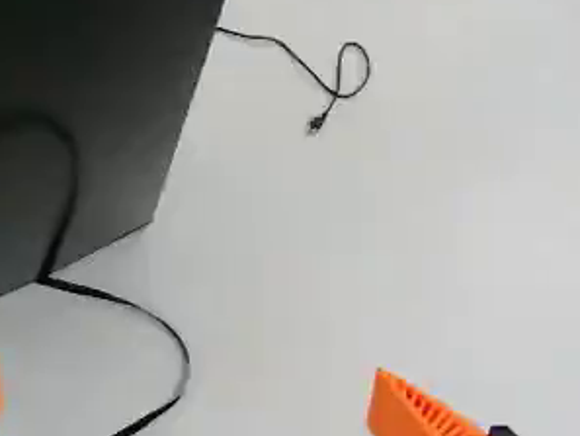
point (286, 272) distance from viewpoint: 104.6 cm
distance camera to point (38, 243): 64.9 cm
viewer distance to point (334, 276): 108.6 cm
